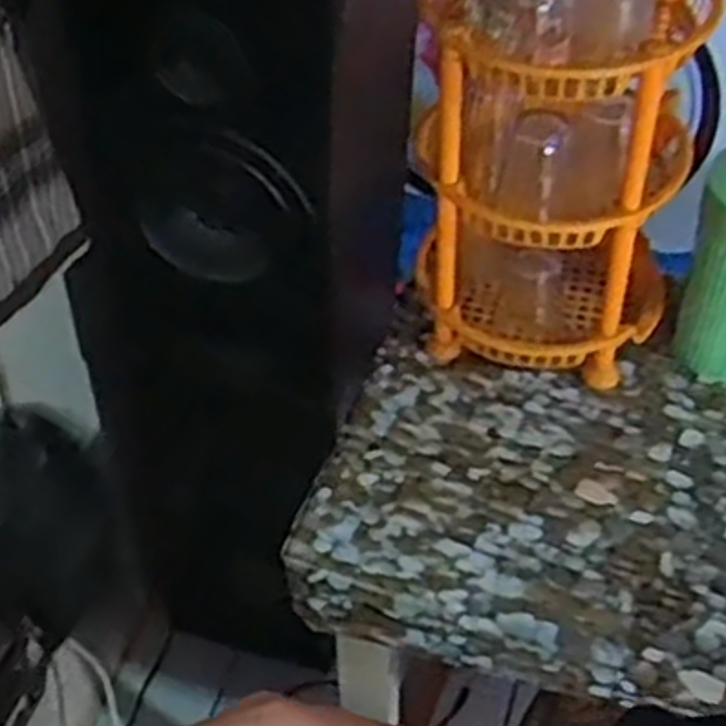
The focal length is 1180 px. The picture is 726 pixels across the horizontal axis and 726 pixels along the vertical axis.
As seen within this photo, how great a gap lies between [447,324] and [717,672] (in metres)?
0.384

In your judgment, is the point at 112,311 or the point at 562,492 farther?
the point at 112,311

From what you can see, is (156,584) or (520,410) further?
(156,584)

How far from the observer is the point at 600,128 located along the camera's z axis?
38.21 inches

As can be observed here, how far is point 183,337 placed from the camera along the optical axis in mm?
1283

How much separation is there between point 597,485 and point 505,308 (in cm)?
18.4

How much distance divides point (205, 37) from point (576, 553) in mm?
524

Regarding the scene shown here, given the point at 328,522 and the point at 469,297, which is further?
the point at 469,297

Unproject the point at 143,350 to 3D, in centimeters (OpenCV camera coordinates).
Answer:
(-24.6, -1.4, 130.7)

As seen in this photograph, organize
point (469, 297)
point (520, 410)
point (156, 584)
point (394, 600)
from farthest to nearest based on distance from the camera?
point (156, 584) → point (469, 297) → point (520, 410) → point (394, 600)

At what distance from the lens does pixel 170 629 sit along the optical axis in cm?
171.8

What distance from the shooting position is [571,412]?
1.072 metres

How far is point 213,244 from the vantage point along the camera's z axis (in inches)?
46.35

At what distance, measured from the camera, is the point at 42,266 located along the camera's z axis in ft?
2.952

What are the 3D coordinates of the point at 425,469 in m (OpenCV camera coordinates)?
(0.053, 0.092, 1.023)

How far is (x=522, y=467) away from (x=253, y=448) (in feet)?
1.611

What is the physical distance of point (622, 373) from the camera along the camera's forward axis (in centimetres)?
109.8

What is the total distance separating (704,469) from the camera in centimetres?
103.5

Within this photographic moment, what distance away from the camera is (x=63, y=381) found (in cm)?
122.2

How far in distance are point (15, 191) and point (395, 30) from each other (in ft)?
2.250

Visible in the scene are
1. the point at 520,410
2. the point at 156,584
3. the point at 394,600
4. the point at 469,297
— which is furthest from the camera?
the point at 156,584

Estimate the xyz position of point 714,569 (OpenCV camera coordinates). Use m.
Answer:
(0.282, 0.166, 0.963)

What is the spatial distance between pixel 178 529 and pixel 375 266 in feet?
1.554
